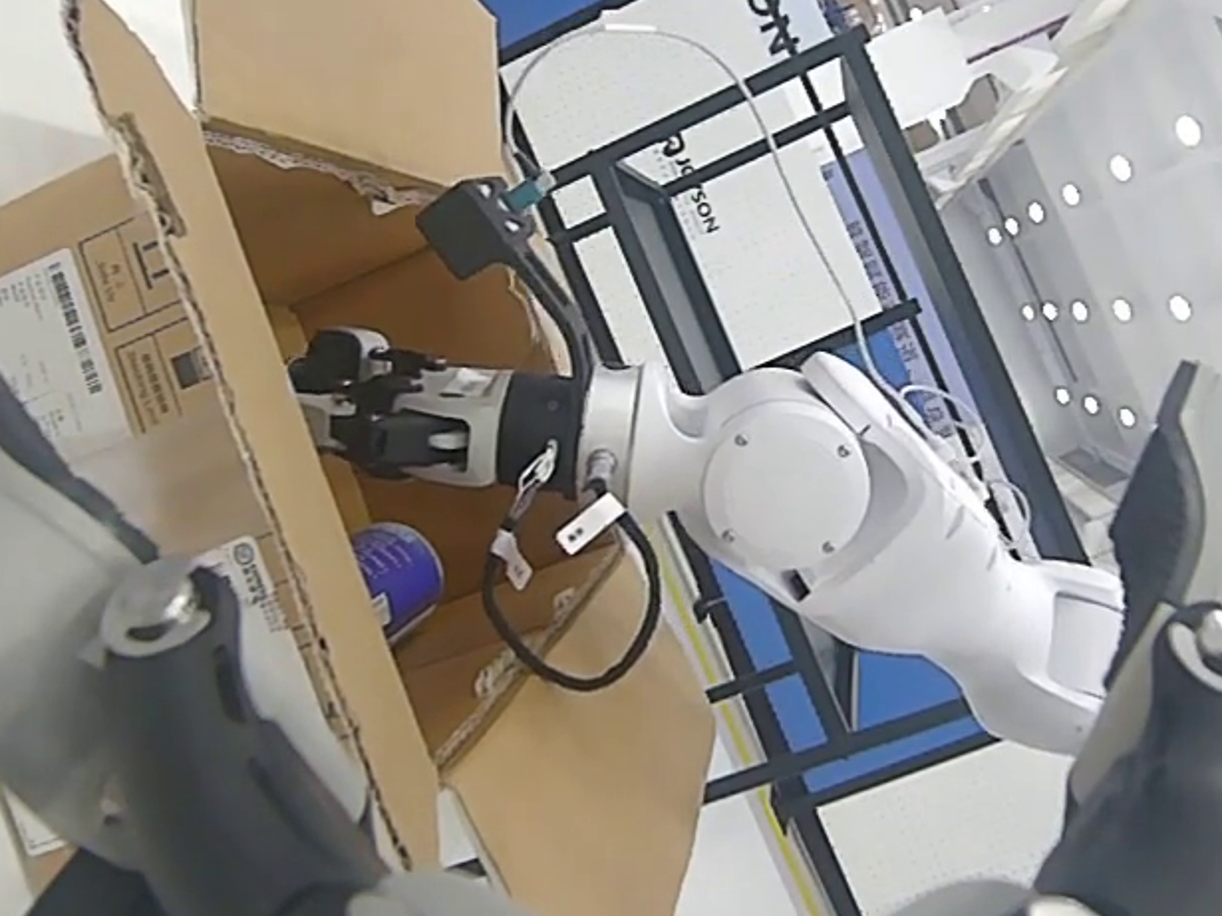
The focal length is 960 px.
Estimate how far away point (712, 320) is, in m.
1.459
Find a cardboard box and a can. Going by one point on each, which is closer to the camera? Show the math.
Cardboard box: at (72, 306), depth: about 31.8 cm
Can: at (398, 561), depth: about 50.7 cm
Comparison: 31.8 < 50.7
Closer: cardboard box
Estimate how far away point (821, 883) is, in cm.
323.2
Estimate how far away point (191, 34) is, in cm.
31.1
